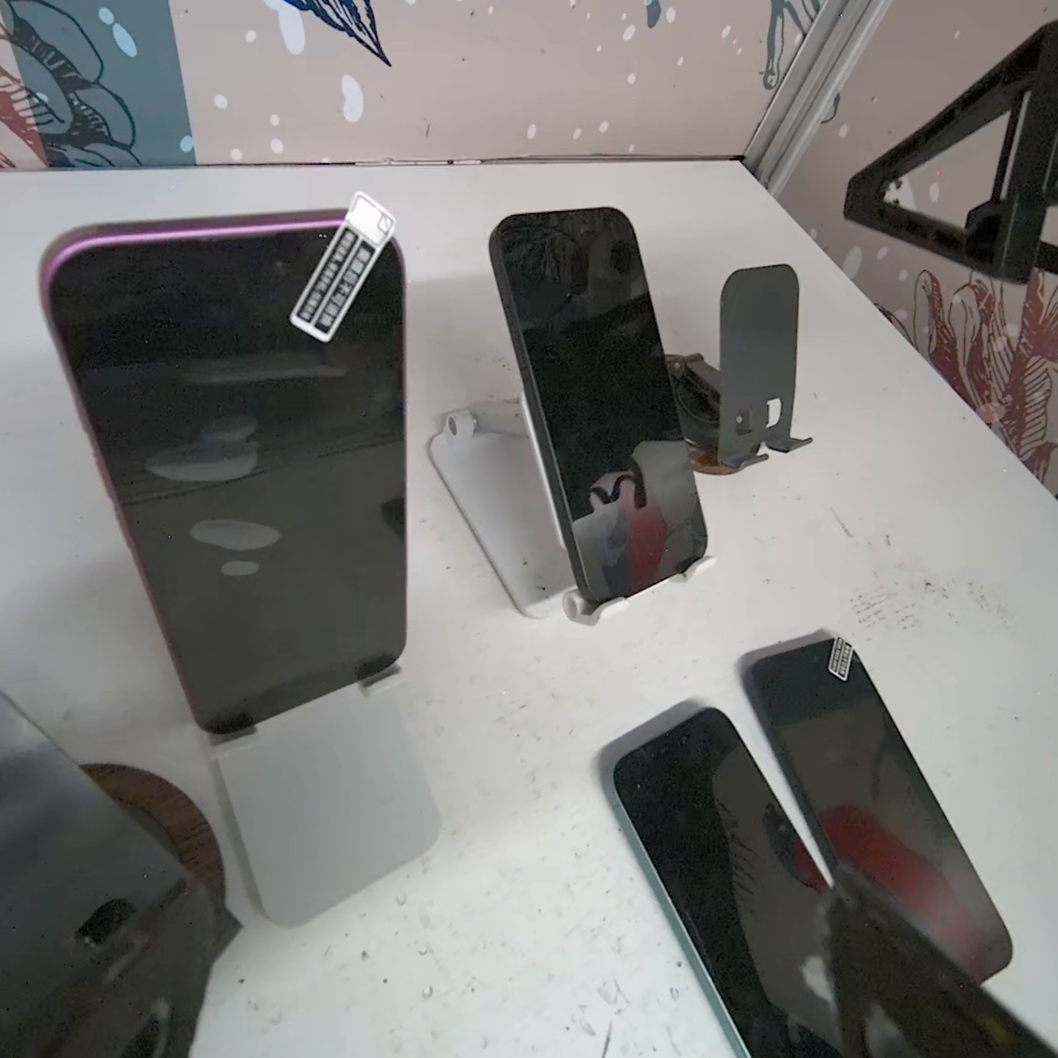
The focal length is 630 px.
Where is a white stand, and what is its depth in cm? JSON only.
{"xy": [325, 781], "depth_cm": 23.6}
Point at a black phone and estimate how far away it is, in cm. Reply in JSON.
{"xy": [567, 265], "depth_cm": 24.9}
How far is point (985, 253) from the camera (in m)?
0.202
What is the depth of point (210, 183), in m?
0.405
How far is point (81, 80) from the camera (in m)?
0.380
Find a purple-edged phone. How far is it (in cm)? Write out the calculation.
Pixel: (245, 421)
Endpoints: (107, 483), (404, 463)
Span in the image = sqrt((404 - 107)^2 + (483 - 463)^2) = 298 px
True span: about 7.0 cm
Depth = focal length * true span / span in the image = 630 * 7.0 / 298 = 14.8 cm
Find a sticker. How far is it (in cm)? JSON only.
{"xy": [362, 235], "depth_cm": 13.5}
